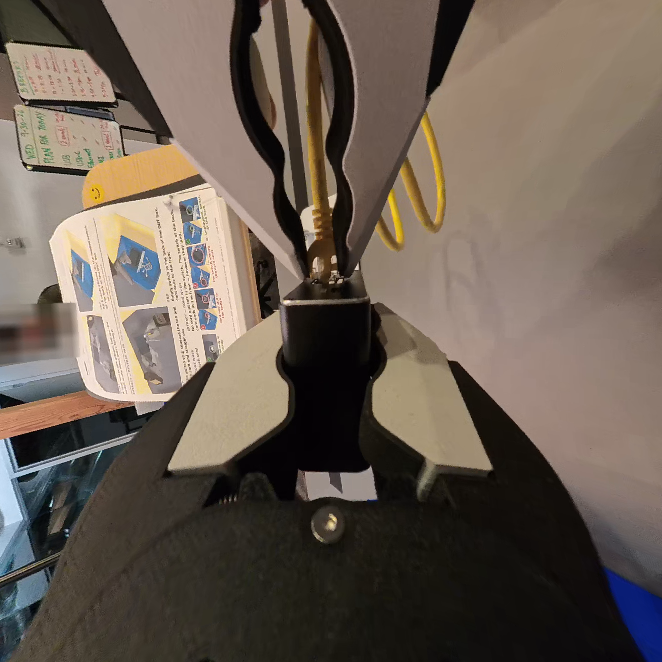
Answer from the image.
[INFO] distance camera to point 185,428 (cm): 7.0
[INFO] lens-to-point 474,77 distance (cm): 24.4
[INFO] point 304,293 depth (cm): 8.9
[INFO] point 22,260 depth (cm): 326.6
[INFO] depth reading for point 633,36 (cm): 16.9
